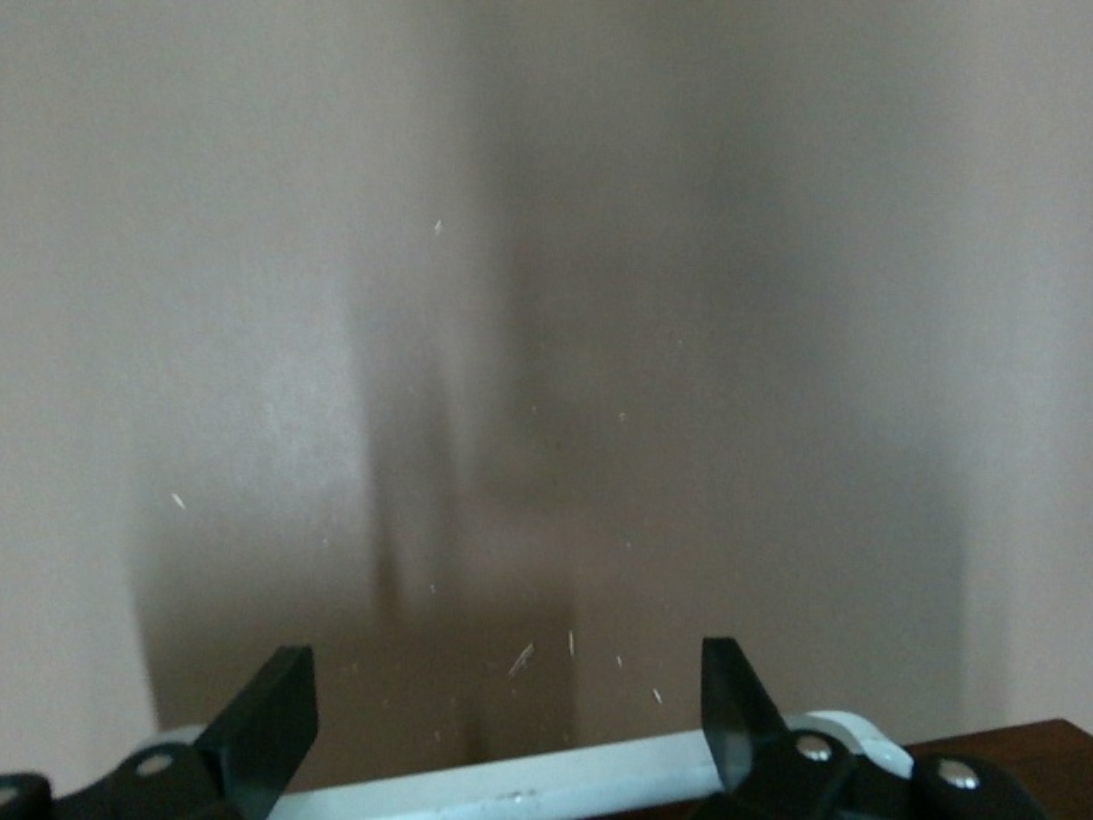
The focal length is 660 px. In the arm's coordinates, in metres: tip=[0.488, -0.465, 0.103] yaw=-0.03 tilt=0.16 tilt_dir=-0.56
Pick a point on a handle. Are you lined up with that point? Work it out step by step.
Handle: at (547, 778)
Spot straight below the gripper: (490, 527)
Offset right in the picture ~ 0.005 m
Offset up in the picture ~ -0.007 m
Picture right, in the arm's axes = (cos(yaw), sin(yaw)) = (cos(-0.03), sin(-0.03)) = (1.000, -0.030)
Picture up, in the arm's axes = (-sin(yaw), cos(yaw)) = (0.030, 1.000)
Move = offset right * picture right + offset up * picture up = 0.005 * (1.000, -0.030) + (-0.007) * (0.030, 1.000) = (0.005, -0.007) m
New position = tip + move = (0.488, -0.465) + (0.005, -0.007) = (0.493, -0.472) m
Length of the move = sqrt(0.005**2 + (-0.007)**2) = 0.009 m
Lined up (within 0.02 m)? 0.009 < 0.02, so yes
